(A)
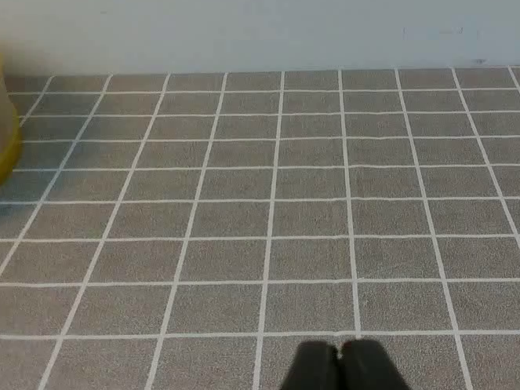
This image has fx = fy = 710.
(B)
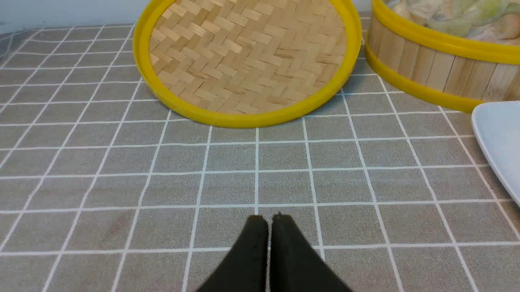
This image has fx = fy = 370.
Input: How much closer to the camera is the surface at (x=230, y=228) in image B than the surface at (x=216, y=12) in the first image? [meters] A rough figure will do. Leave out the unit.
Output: 0.30
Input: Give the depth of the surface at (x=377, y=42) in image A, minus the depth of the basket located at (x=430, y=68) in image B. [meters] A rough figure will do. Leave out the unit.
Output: 0.21
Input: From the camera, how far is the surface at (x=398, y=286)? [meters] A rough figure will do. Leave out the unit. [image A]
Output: 0.36
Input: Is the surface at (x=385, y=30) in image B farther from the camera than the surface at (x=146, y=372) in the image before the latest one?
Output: Yes
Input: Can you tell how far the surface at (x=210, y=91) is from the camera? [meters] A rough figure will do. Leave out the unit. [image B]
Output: 0.40
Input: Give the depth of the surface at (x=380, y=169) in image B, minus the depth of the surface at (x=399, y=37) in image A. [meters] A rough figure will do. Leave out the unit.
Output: -0.26
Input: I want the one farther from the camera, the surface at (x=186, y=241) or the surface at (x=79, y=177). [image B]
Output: surface at (x=79, y=177)
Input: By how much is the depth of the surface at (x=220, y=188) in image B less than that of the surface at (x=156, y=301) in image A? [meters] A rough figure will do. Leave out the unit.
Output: 0.05
